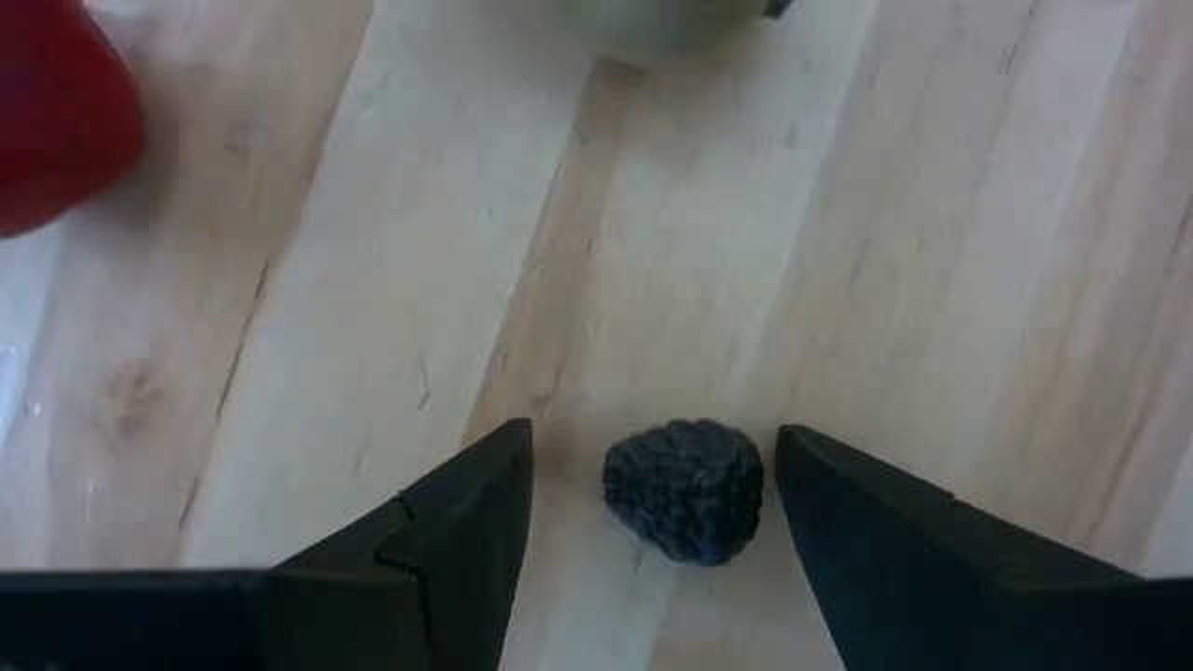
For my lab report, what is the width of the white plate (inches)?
I'd need a view that shows the white plate, and this one doesn't.
